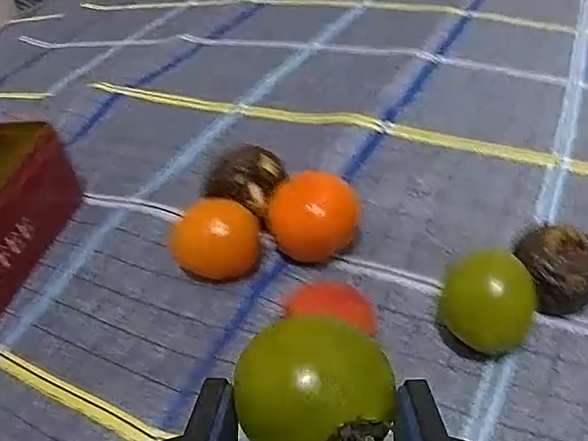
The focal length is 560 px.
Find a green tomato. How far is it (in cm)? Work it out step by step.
Pixel: (310, 384)
Edge pixels: (235, 399), (393, 385)
Apparent size = sqrt((393 - 235)^2 + (399 - 385)^2) = 159 px
Actual size: about 3.3 cm
Depth = focal length * actual size / apparent size = 560 * 3.3 / 159 = 11.6 cm
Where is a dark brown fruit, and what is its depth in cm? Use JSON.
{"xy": [563, 256], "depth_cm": 20.1}
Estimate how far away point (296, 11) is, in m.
0.504
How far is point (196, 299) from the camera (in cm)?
23.8
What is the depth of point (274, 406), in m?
0.109
